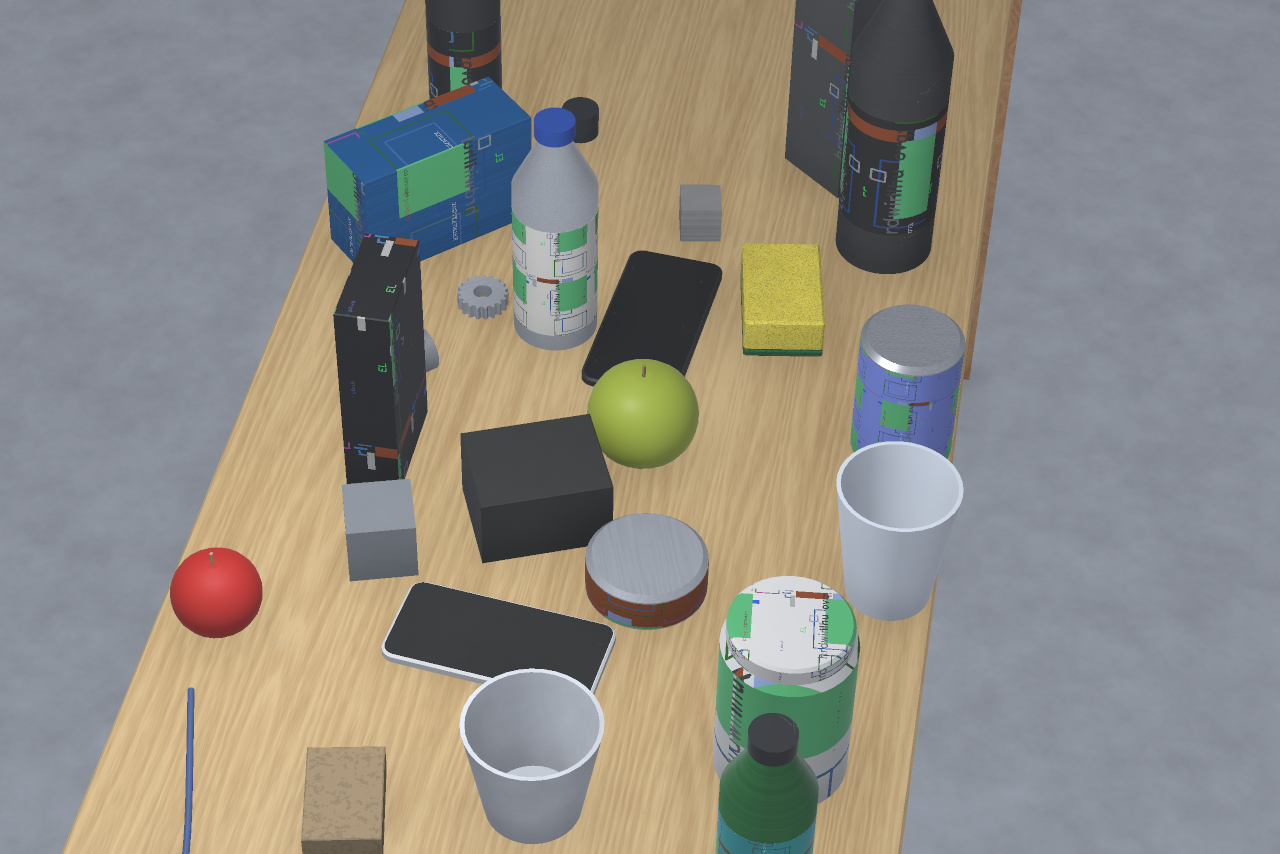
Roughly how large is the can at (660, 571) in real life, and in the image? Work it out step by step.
Real span ≈ 8.3 cm
Edges: (585, 571), (707, 571)
Span in pixels = 707 - 585 = 122 px
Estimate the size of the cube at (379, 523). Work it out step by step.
Real span ≈ 6.6 cm
Edges: (376, 482), (384, 577)
Span in pixels = √((384 - 376)² + (577 - 482)²) = 95 px
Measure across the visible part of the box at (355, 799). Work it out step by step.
Real span ≈ 5.1 cm
Edges: (304, 798), (384, 801)
Span in pixels = √((384 - 304)² + (801 - 798)²) = 80 px
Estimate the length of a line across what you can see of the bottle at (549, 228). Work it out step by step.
Real span ≈ 6.2 cm
Edges: (512, 228), (597, 228)
Span in pixels = 597 - 512 = 85 px
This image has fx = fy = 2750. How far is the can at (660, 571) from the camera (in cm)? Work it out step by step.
Depth = focal length · real span / span in pixels = 2750 · 8.3 / 122 = 187.1 cm
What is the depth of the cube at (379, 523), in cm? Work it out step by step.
Depth = focal length · real span / span in pixels = 2750 · 6.6 / 95 = 191.1 cm
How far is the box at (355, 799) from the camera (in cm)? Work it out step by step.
Depth = focal length · real span / span in pixels = 2750 · 5.1 / 80 = 175.3 cm
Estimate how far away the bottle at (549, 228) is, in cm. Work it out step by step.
Depth = focal length · real span / span in pixels = 2750 · 6.2 / 85 = 200.6 cm
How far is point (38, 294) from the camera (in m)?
3.203
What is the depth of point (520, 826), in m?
1.735
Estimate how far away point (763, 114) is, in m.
2.297
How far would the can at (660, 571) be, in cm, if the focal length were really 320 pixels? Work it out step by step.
Depth = focal length · real span / span in pixels = 320 · 8.3 / 122 = 21.8 cm
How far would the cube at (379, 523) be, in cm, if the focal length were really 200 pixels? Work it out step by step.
Depth = focal length · real span / span in pixels = 200 · 6.6 / 95 = 13.9 cm
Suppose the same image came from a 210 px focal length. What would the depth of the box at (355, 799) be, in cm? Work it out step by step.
Depth = focal length · real span / span in pixels = 210 · 5.1 / 80 = 13.4 cm
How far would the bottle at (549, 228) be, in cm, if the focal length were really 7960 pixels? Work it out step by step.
Depth = focal length · real span / span in pixels = 7960 · 6.2 / 85 = 580.6 cm
